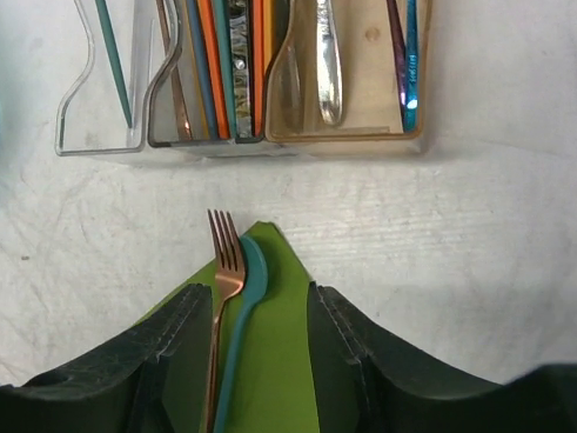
[request] If this picture were rotated 90 degrees clockwise, which of the blue handle at <223, 402> or the teal spoon at <255, 287> would be further left?
[reply] The blue handle
[request] With a gradient filter shading the lower part of the frame, which of the copper fork at <229, 255> or the blue handle at <223, 402> receives heavier shading?
[reply] The blue handle
